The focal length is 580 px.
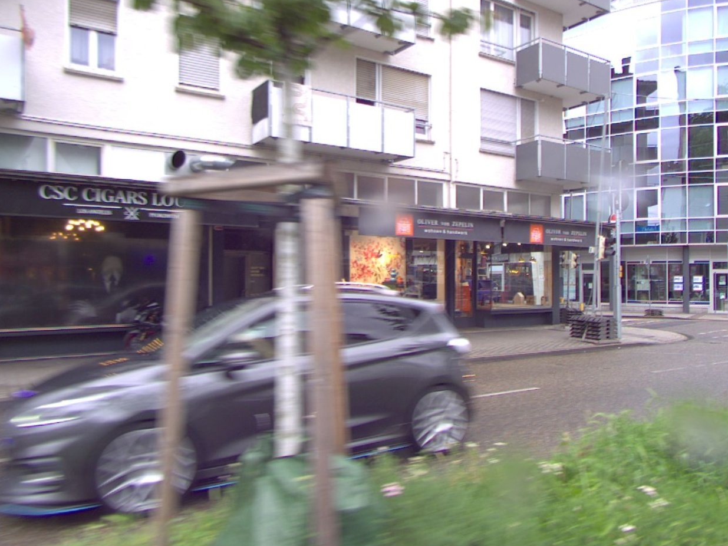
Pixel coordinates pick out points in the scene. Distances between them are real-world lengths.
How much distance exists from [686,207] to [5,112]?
31.5 meters

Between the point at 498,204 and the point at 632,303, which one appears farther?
the point at 632,303

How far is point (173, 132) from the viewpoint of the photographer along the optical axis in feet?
41.0

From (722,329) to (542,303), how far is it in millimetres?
5795

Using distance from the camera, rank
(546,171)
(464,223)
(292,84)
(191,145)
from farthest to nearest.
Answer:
(546,171) → (464,223) → (191,145) → (292,84)

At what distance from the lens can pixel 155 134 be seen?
12.3 m

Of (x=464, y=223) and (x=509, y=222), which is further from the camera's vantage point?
(x=509, y=222)

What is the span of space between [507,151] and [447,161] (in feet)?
8.51

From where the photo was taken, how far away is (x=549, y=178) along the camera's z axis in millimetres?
19402

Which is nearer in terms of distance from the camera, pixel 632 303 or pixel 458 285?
pixel 458 285

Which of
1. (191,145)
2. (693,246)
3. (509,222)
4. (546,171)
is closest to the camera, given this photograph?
(191,145)

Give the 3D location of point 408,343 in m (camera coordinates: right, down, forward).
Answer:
(0.39, 0.59, 5.10)

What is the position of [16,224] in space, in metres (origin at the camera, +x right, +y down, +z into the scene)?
(-6.62, -0.88, 10.93)

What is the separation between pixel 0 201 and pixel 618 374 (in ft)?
33.6

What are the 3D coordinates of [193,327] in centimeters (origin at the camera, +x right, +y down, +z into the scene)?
(-70, 21, 235)

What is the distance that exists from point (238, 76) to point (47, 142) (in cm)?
1071

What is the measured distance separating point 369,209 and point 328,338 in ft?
33.5

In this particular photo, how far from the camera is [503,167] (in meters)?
18.2

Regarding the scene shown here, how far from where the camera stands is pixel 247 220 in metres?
11.1

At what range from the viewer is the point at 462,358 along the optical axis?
17.2ft

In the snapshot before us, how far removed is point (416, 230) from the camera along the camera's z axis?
1341 cm

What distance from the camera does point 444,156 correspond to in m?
16.8

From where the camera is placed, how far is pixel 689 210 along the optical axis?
3123 cm
